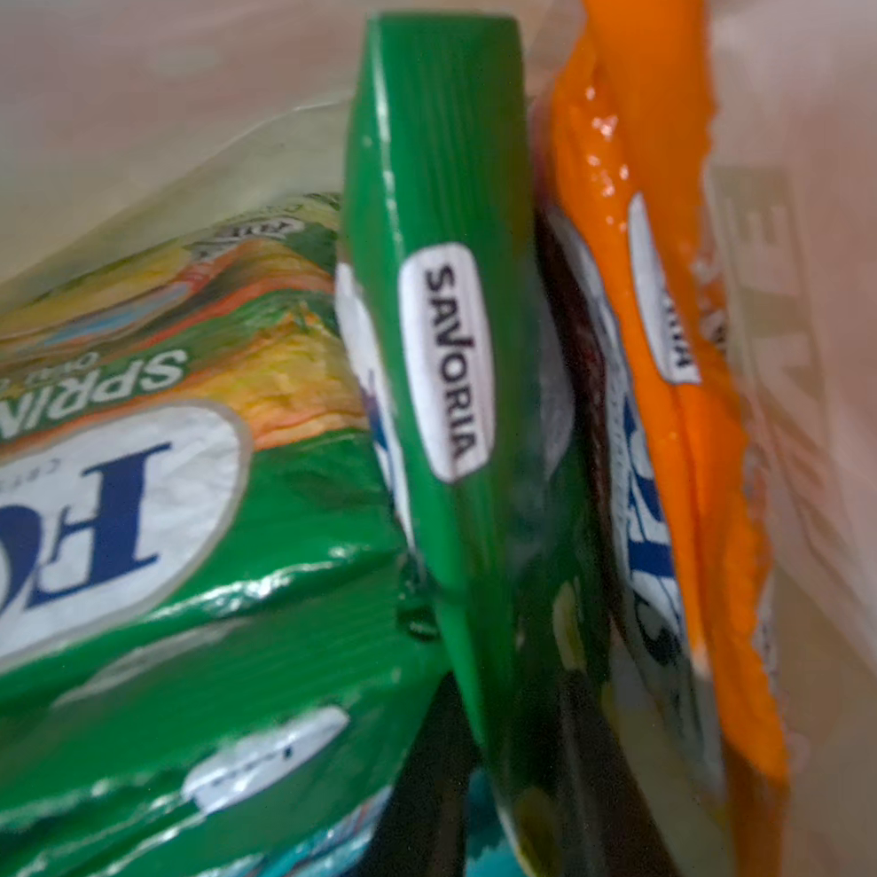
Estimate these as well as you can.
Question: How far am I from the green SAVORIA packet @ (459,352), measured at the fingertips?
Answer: 5.6 cm

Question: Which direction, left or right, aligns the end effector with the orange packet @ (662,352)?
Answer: right

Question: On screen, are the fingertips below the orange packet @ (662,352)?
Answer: yes

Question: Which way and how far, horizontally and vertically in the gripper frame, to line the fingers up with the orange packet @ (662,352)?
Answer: 2.1 cm right, 5.3 cm up

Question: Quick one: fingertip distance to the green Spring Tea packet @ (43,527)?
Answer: 8.4 cm

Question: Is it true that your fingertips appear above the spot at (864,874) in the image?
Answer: yes

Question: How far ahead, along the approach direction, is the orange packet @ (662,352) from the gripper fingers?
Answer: 1.0 cm

